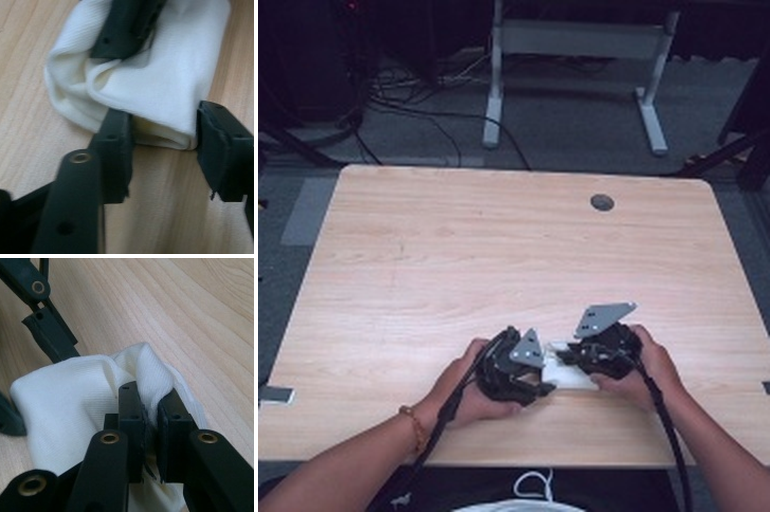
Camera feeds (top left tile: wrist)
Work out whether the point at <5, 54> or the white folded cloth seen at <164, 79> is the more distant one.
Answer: point at <5, 54>
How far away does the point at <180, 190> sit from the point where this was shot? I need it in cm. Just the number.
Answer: 10.0
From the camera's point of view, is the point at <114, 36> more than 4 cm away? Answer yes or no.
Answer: Yes
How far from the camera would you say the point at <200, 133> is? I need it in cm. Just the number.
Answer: 9.0
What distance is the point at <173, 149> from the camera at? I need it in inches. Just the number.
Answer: 4.3
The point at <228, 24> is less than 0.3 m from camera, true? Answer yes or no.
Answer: Yes
